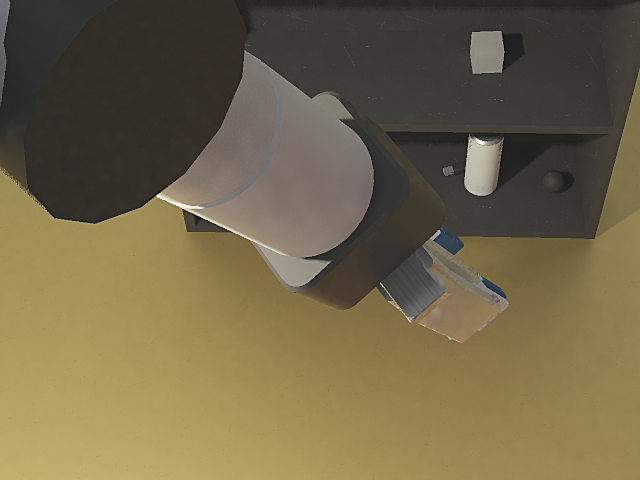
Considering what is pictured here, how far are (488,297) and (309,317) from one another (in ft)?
4.38

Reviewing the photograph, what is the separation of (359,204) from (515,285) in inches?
57.87

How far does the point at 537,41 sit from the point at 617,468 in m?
0.63

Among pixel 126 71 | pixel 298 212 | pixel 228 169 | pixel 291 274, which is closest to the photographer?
pixel 126 71

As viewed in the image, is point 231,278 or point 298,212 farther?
point 231,278

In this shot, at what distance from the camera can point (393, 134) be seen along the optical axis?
1966 mm

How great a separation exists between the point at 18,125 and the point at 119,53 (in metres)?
0.03

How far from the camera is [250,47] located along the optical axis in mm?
1762

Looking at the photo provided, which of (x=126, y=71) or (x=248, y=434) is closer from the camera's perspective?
(x=126, y=71)

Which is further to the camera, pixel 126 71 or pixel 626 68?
pixel 626 68

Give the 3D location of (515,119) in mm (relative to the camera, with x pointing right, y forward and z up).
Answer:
(276, 1660, 170)

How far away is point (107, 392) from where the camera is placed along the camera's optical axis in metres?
1.74

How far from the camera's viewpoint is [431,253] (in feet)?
1.41

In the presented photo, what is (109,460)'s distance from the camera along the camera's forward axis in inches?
65.79

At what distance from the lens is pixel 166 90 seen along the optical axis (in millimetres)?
265

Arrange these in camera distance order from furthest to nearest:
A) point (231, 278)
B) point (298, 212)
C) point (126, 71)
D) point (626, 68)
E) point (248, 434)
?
point (231, 278) > point (248, 434) > point (626, 68) > point (298, 212) > point (126, 71)

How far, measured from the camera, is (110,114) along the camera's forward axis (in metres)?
0.26

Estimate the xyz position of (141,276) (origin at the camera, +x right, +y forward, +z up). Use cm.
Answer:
(-28.1, 185.3, -5.8)

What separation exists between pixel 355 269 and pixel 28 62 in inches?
7.29

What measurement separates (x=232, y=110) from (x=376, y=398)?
1.44 meters

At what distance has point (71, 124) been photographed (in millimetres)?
247

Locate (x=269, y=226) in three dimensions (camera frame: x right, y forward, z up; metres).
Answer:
(-0.015, 0.356, 0.004)

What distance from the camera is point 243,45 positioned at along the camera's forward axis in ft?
0.91
